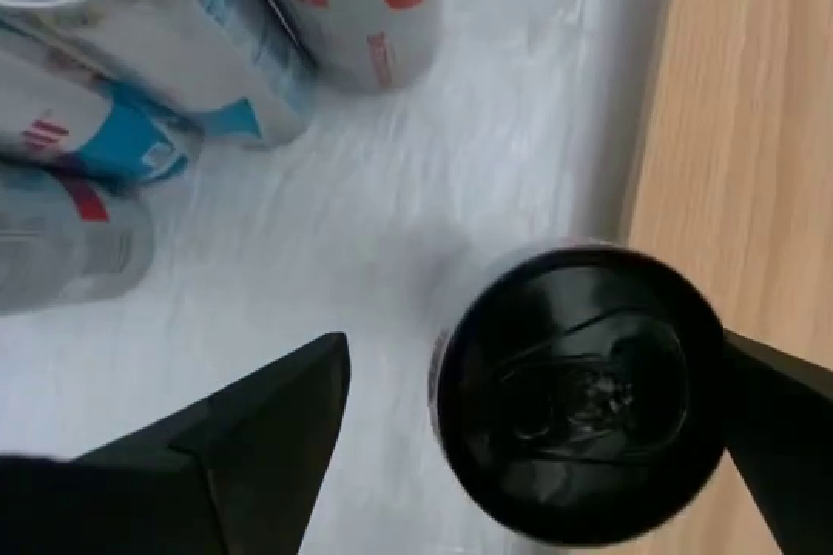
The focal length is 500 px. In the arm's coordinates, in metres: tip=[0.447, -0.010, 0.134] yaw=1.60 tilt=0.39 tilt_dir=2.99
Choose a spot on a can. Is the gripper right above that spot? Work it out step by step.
Can: at (369, 37)
Going straight down, the gripper lands at: (522, 362)
Offset right in the image ≈ -0.043 m
Offset up in the image ≈ 0.102 m
Image right, in the arm's axes = (cos(yaw), sin(yaw)) = (cos(1.60), sin(1.60)) = (-0.029, 1.000)
Image up, in the arm's axes = (-sin(yaw), cos(yaw)) = (-1.000, -0.029)
Move = offset right × image right + offset up × image up = -0.043 × (-0.029, 1.000) + 0.102 × (-1.000, -0.029) = (-0.101, -0.046) m
New position = tip + move = (0.447, -0.010) + (-0.101, -0.046) = (0.346, -0.056) m
Length of the move = √((-0.101)² + (-0.046)²) = 0.111 m
Lined up (within 0.02 m)? 0.111 ≥ 0.02, so no
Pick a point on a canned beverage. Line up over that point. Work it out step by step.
Canned beverage: at (67, 232)
Going straight down, the gripper lands at: (522, 362)
Offset right in the image ≈ -0.146 m
Offset up in the image ≈ 0.035 m
Image right, in the arm's axes = (cos(yaw), sin(yaw)) = (cos(1.60), sin(1.60)) = (-0.029, 1.000)
Image up, in the arm's axes = (-sin(yaw), cos(yaw)) = (-1.000, -0.029)
Move = offset right × image right + offset up × image up = -0.146 × (-0.029, 1.000) + 0.035 × (-1.000, -0.029) = (-0.031, -0.147) m
New position = tip + move = (0.447, -0.010) + (-0.031, -0.147) = (0.416, -0.157) m
Length of the move = √((-0.031)² + (-0.147)²) = 0.150 m
Lined up already (within 0.02 m)? 0.150 ≥ 0.02, so no
